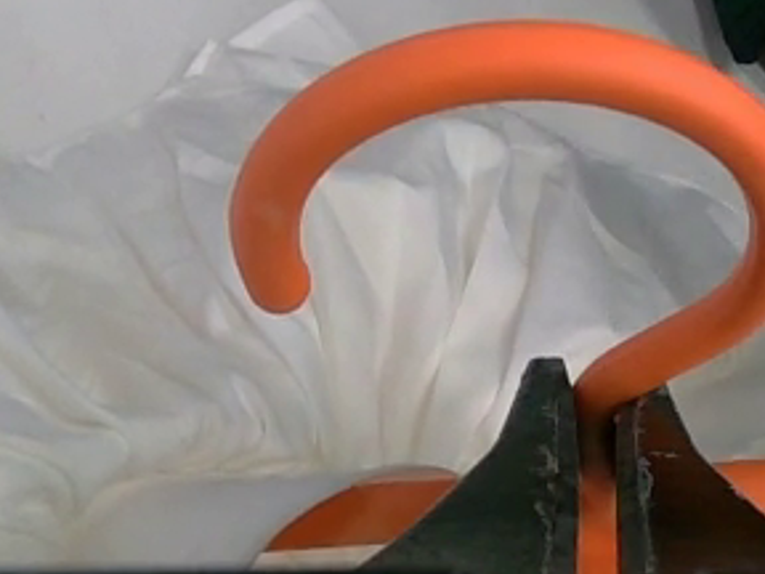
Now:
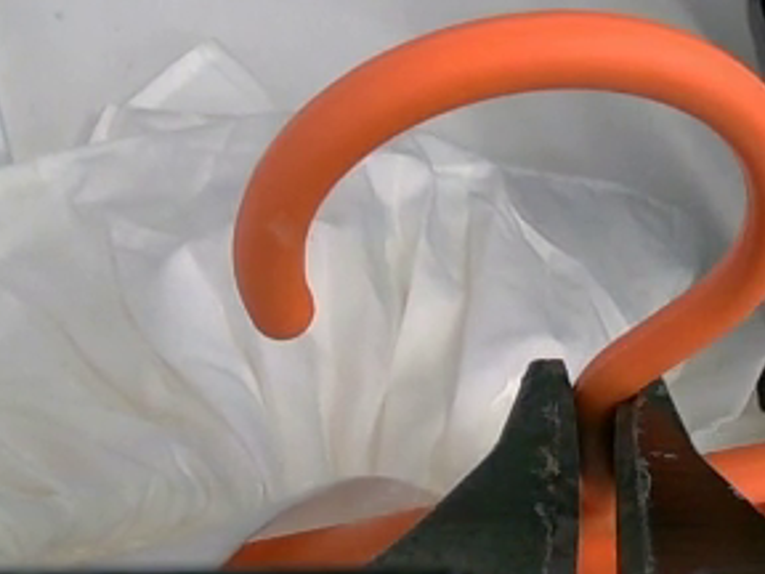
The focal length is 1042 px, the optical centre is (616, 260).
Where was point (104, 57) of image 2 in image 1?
[4, 51]
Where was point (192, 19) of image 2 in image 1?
[99, 8]
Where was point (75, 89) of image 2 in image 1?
out of view
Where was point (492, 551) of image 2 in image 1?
on the gripper
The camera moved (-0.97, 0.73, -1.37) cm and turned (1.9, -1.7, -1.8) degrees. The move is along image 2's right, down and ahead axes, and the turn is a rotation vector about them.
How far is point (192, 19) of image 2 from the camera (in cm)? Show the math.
In image 1: (99, 8)
Lens distortion: small
Without the rotation = (99, 8) rotated by (-1.9, 1.7, 1.8) degrees = (148, 32)
Parallax in x = 148 - 192 = -44 px
Pixels from centre = 148 - 616 = -468 px
Depth = (focal length * move right - pixels from centre * move ahead) / parallax = (1042 * (-0.97) - (-468) * (-1.37)) / (-44) = (-1010.74 - 641.16) / (-44) = -1651.9 / (-44) = 37.5 cm
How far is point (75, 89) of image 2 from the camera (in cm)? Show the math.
In image 1: out of view, so can't triangulate
Depth by eye ~ 33.9 cm
